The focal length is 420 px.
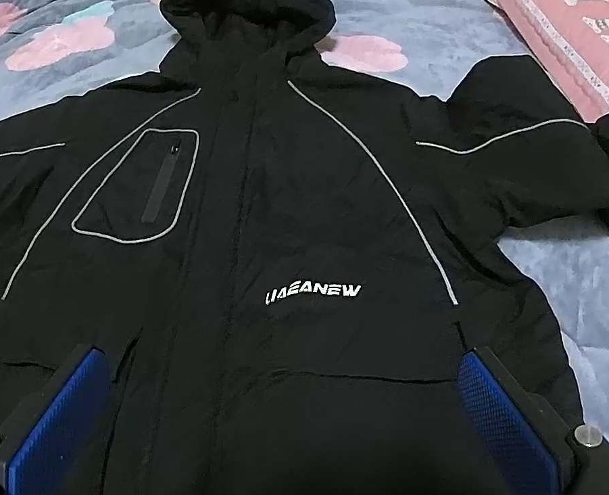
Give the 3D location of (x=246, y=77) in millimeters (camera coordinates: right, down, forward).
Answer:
(-72, -214, 490)

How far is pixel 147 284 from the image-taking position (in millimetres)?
307

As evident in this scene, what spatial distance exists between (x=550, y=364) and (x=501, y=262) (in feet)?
0.329

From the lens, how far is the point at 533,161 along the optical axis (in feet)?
1.108

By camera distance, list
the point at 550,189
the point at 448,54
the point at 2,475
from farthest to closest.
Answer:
1. the point at 448,54
2. the point at 550,189
3. the point at 2,475

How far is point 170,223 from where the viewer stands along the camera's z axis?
1.149ft

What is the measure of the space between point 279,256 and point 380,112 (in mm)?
231

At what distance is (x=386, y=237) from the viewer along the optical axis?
1.125 ft

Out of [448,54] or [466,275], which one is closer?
[466,275]

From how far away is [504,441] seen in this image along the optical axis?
0.273 ft

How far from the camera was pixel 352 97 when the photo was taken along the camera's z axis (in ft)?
1.557

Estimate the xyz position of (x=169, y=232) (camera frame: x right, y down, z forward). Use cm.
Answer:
(-11.5, -1.3, 34.3)

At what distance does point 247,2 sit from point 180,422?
0.596 meters

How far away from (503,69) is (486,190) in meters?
0.167

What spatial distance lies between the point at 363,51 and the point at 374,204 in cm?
33.8

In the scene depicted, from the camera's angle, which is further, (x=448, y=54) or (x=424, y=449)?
(x=448, y=54)

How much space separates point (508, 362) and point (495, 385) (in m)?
0.187

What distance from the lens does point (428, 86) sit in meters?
0.523

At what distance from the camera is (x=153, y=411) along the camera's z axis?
0.240 metres

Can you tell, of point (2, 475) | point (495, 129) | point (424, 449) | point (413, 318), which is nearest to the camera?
point (2, 475)

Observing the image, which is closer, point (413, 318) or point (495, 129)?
point (413, 318)

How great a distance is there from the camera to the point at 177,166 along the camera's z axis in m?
0.402

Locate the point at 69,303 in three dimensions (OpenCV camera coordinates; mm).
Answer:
(-184, 46, 289)
